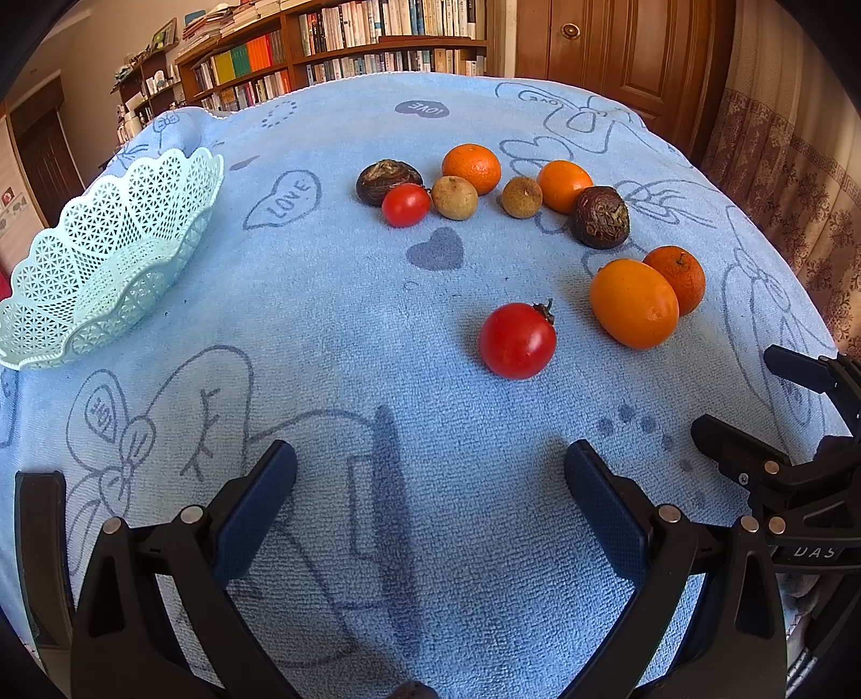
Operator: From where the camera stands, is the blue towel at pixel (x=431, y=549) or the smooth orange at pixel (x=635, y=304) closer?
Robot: The blue towel.
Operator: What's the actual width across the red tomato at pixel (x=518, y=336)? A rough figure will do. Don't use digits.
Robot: Three centimetres.
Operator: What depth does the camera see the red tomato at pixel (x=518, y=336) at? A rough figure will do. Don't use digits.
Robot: Eleven centimetres.
